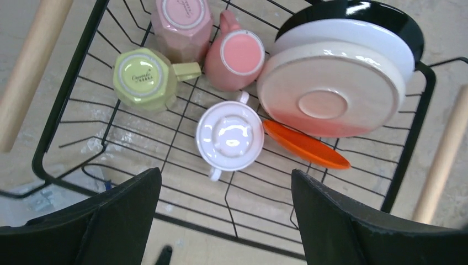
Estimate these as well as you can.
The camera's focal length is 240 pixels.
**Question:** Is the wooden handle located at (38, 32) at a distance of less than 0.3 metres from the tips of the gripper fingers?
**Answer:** yes

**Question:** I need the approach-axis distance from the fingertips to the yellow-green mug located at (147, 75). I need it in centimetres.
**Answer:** 15

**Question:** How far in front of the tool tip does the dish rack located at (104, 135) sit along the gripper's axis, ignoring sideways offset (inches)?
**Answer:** 7

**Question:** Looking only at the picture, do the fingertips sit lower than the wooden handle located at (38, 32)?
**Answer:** yes

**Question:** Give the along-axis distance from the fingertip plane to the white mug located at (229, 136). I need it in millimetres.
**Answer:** 152

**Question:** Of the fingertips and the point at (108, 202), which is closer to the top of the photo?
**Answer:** the fingertips

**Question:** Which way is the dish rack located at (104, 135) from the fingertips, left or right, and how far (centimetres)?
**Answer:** left by 21

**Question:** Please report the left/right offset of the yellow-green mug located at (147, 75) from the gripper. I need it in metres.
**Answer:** left by 0.10

